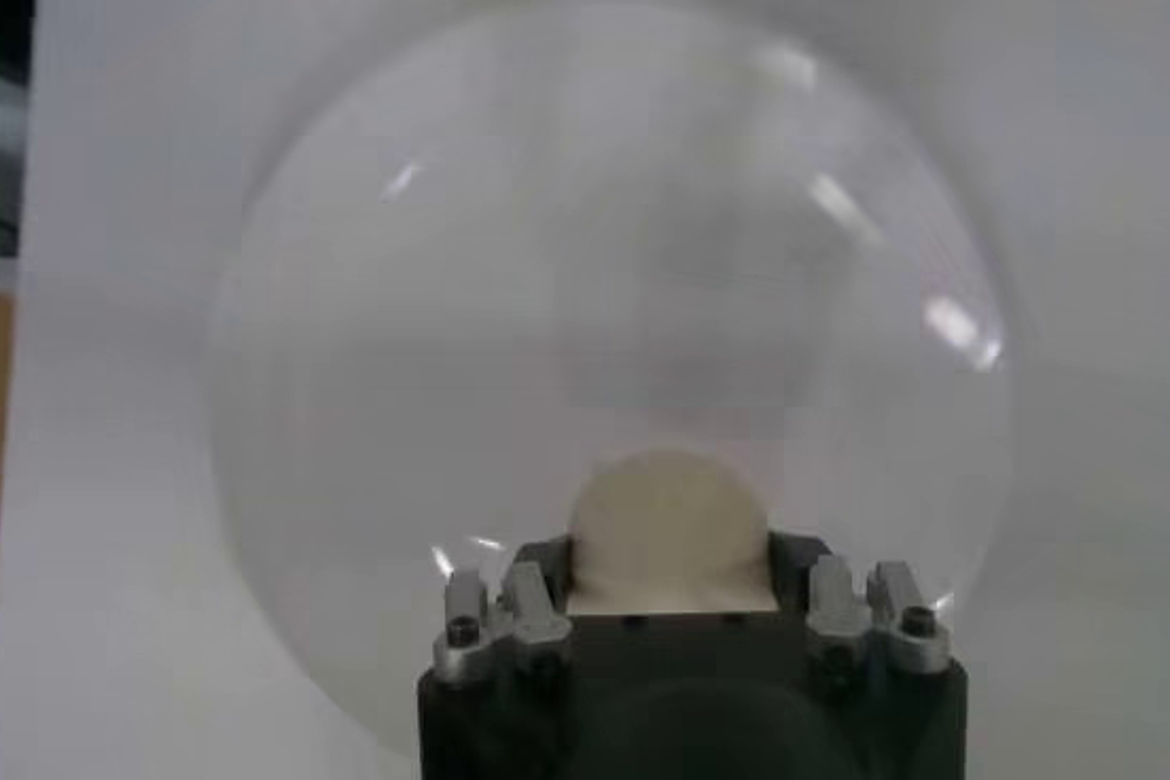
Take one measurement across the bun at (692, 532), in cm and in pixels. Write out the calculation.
Real size ≈ 6.4 cm
Edge pixels: (569, 532), (768, 532)
Apparent size = 768 − 569 = 199 px
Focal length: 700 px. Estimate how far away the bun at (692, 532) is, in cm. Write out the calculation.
Distance = focal length × real size / apparent size = 700 × 6.4 / 199 = 22.5 cm
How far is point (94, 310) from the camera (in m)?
0.287
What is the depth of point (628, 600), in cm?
21.6
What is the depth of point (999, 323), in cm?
28.1
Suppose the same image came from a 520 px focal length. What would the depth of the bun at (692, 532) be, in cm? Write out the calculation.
Distance = focal length × real size / apparent size = 520 × 6.4 / 199 = 16.7 cm
